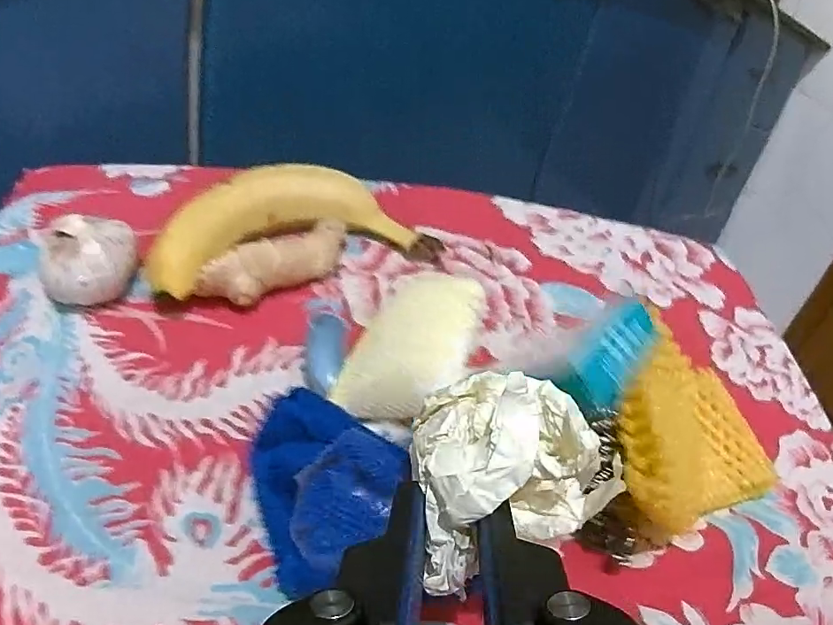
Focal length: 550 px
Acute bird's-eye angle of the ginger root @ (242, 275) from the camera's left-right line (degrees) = 44
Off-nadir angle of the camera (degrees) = 50
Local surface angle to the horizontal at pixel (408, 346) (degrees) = 21
